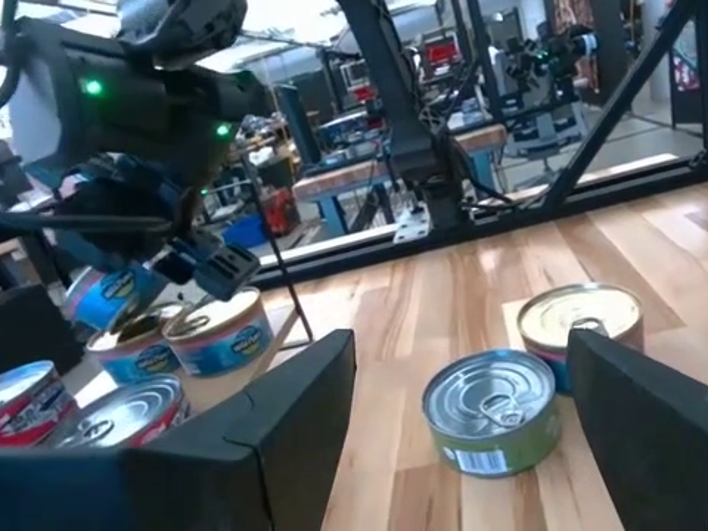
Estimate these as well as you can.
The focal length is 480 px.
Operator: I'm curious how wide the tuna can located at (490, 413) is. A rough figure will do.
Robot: Around 8 cm
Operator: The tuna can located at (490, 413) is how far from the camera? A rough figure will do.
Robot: Around 28 cm
